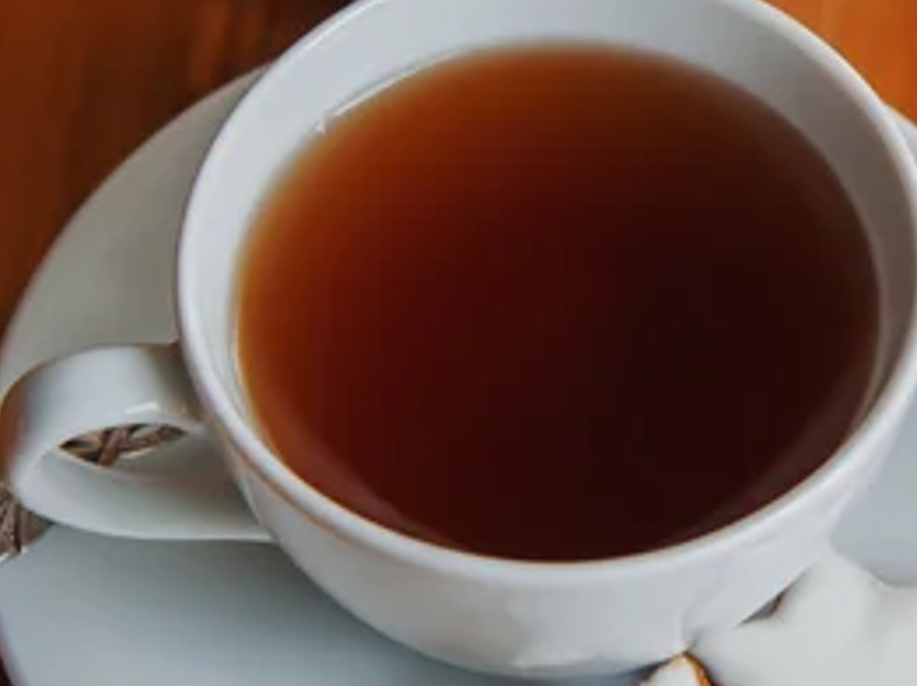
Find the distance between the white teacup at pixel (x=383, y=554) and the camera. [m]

Approximately 0.456 meters.

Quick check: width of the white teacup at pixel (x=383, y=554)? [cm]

I'd estimate 9.7 centimeters.

